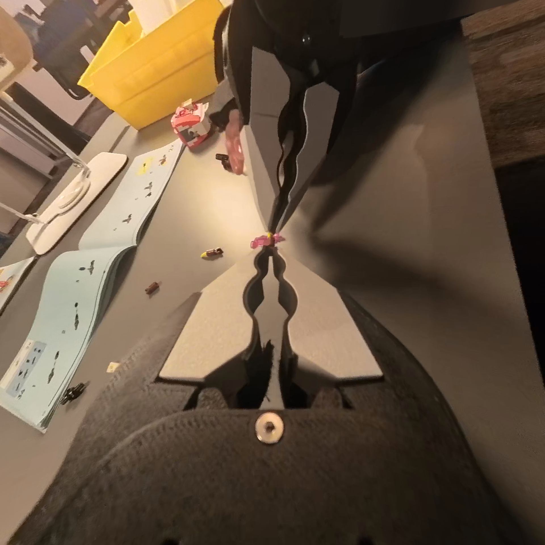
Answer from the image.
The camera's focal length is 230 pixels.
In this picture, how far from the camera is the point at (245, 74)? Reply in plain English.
Depth: 0.129 metres.
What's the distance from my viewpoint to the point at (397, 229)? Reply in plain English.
It's 0.157 metres away.
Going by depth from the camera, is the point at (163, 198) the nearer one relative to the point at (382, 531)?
No.
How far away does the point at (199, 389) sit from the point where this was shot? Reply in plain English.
Approximately 0.063 metres.
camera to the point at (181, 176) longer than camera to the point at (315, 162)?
Yes.
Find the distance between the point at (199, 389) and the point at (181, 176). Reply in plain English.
It's about 0.315 metres.
